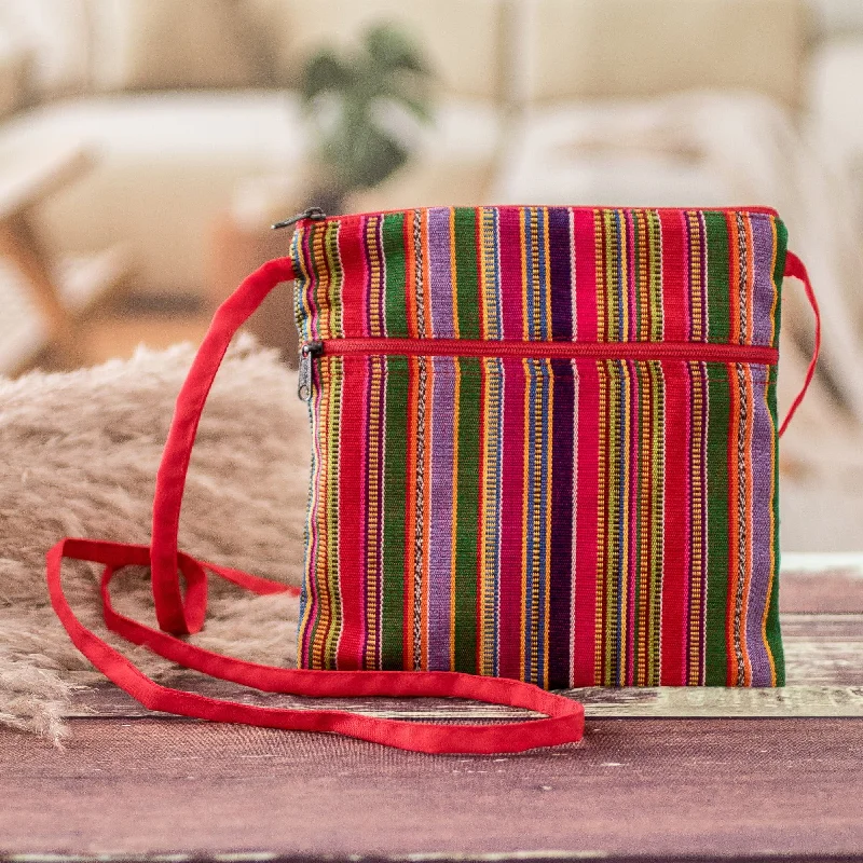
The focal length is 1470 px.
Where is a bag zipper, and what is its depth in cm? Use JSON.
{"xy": [382, 213], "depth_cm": 61.0}
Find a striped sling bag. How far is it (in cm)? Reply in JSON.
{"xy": [501, 470], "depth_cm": 59.8}
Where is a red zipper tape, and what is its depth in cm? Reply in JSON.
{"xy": [550, 351], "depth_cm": 60.0}
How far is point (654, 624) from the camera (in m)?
0.60
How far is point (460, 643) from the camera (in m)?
0.60
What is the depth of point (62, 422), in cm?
64.4
